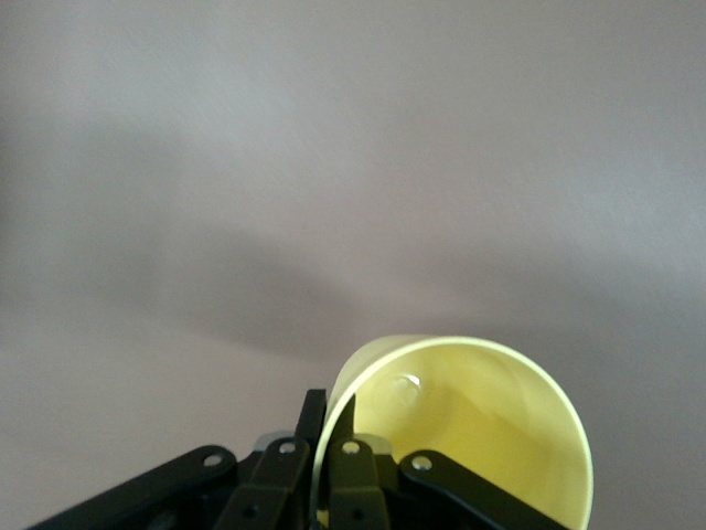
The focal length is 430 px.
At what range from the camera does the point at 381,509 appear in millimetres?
87

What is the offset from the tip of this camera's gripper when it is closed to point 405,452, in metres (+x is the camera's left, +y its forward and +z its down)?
(-0.034, 0.043, 0.026)

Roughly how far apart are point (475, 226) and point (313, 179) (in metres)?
0.109

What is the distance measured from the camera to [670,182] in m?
0.259

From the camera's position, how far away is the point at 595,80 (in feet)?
0.830

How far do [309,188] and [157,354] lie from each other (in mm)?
167

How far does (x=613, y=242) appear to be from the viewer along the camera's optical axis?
269 mm

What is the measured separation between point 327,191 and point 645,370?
24.2 centimetres

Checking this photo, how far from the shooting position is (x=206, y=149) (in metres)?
0.282

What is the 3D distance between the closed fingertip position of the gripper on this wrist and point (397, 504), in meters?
0.060

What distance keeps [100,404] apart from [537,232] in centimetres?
34.1

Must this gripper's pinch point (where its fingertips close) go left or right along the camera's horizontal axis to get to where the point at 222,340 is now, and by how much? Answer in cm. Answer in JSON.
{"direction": "left", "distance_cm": 8.6}

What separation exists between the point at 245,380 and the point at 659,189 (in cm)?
30.1

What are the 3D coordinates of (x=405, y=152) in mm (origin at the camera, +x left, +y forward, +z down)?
(-31, 271, -74)

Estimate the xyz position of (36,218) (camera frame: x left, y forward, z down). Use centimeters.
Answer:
(22.8, 30.2, -3.7)

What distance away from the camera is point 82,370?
0.321 m

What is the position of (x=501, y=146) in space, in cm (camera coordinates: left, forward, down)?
(-9.0, 26.5, -7.7)

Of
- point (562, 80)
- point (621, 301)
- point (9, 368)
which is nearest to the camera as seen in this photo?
point (562, 80)

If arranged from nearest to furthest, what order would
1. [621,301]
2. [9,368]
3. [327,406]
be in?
[327,406] → [621,301] → [9,368]

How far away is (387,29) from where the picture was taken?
25.9 cm

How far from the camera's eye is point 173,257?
298 mm

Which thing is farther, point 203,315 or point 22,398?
point 22,398

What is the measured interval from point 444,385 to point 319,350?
11.7 centimetres

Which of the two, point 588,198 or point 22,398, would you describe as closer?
point 588,198

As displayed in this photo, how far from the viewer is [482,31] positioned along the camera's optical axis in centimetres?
25.4

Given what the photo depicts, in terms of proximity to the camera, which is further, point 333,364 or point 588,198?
point 333,364

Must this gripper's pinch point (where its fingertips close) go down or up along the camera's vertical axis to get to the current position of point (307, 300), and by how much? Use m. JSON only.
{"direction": "up", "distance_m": 0.041}
